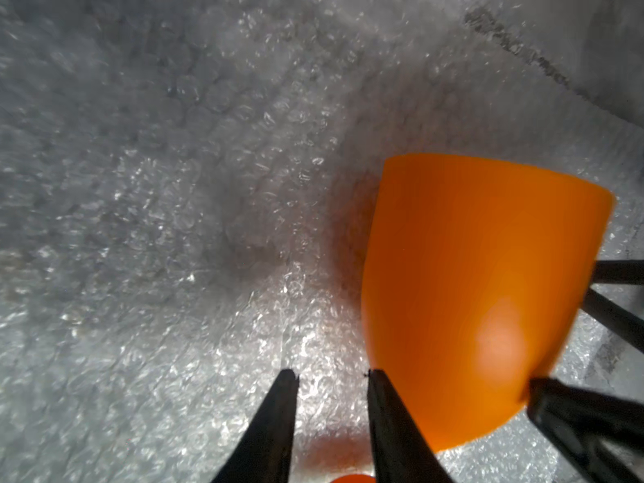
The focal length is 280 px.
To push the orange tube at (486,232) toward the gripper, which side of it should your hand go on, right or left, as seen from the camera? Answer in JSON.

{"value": "right"}

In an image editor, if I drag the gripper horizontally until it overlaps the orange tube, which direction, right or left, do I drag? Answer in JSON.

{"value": "right"}

